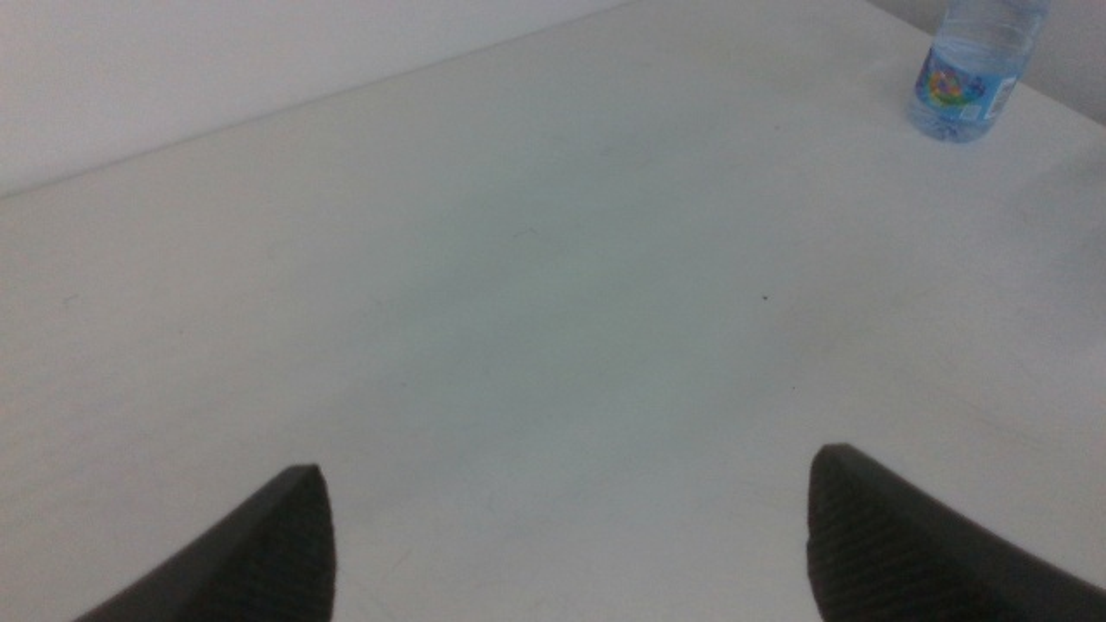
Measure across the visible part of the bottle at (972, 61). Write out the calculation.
Real size ≈ 6.3 cm
Edge pixels: (930, 45), (1019, 79)
Apparent size = √((1019 − 930)² + (79 − 45)²) = 95 px
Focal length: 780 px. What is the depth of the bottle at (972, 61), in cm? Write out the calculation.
Distance from the camera = focal length × real size / apparent size = 780 × 6.3 / 95 = 51.7 cm
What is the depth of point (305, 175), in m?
0.570
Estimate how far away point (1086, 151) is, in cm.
59.0
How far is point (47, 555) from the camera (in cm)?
36.6
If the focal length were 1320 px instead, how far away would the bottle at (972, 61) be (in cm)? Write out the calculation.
Distance from the camera = focal length × real size / apparent size = 1320 × 6.3 / 95 = 87.5 cm
